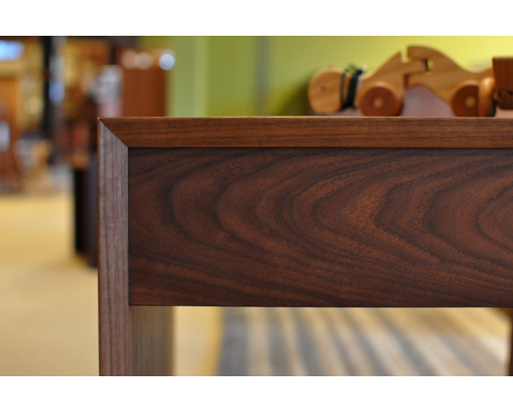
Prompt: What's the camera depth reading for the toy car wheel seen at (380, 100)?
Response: 0.696 m

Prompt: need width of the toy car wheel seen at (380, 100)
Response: 0.039 m

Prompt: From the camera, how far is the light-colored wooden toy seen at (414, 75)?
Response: 0.713 m

